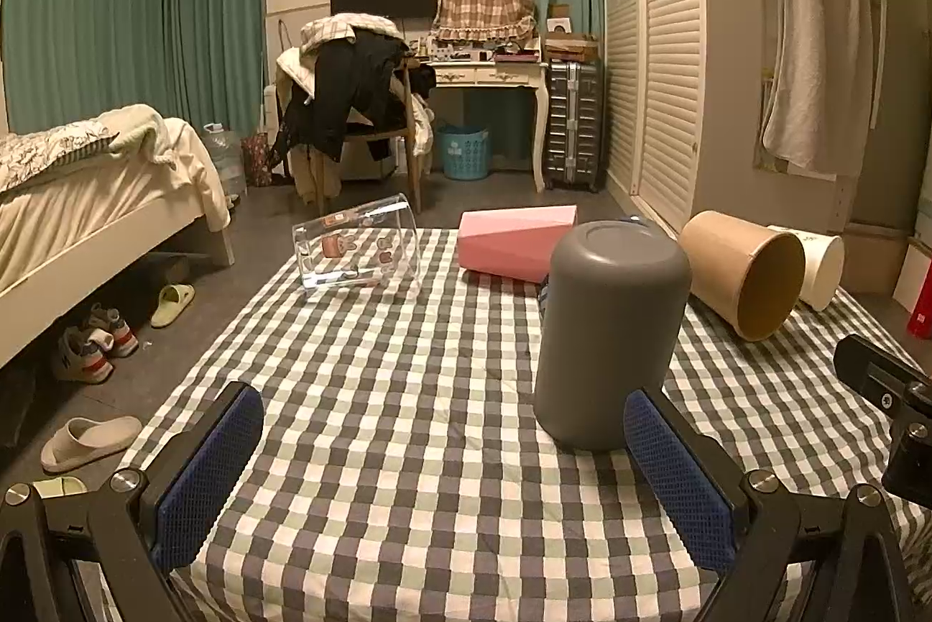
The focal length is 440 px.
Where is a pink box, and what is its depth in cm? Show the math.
Pixel: (512, 241)
Opposite edges: (516, 209), (519, 279)
Size in the image = √((519 - 516)² + (279 - 209)²) = 70 px
Actual size ≈ 5.7 cm
Depth = focal length × actual size / size in the image = 440 × 5.7 / 70 = 35.8 cm
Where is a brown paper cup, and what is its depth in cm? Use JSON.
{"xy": [747, 267], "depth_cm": 24.6}
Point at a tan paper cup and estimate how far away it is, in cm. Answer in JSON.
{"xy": [823, 251], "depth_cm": 27.3}
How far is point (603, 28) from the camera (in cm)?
229.0
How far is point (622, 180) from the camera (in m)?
2.12
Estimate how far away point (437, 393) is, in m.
0.25
